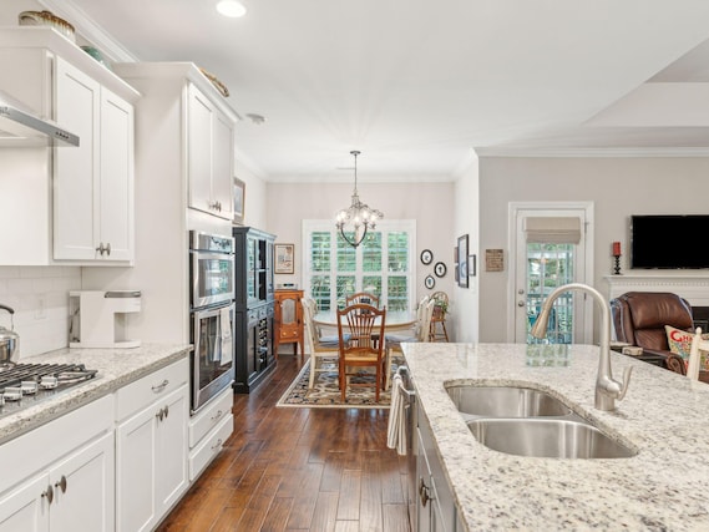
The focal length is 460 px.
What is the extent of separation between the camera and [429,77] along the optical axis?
3.28 metres

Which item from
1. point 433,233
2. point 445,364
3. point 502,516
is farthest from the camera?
point 433,233

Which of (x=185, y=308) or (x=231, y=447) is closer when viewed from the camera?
(x=185, y=308)

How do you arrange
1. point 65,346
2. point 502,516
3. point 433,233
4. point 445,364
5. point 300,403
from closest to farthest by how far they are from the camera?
point 502,516, point 445,364, point 65,346, point 300,403, point 433,233

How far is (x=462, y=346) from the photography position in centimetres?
251

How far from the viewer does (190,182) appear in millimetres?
2627

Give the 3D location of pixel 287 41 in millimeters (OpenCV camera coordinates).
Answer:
(-403, -1349, 2778)

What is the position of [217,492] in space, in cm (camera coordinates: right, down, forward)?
(-80, 133, 273)

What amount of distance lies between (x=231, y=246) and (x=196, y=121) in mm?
878

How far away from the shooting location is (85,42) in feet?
8.60

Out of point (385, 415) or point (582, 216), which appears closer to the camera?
point (385, 415)

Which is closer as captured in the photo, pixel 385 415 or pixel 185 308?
pixel 185 308

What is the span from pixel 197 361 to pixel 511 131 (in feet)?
11.7

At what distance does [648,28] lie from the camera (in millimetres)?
2561

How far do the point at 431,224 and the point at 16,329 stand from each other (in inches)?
218

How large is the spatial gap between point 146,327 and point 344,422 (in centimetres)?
194

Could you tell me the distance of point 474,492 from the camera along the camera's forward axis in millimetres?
859

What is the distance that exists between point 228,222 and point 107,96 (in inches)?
46.9

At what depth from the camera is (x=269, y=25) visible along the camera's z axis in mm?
2598

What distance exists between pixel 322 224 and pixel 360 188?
0.80 m

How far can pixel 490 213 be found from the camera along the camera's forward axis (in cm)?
513

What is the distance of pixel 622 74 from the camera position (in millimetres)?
3189

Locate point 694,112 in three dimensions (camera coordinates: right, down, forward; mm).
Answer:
(3131, -1410, 4129)
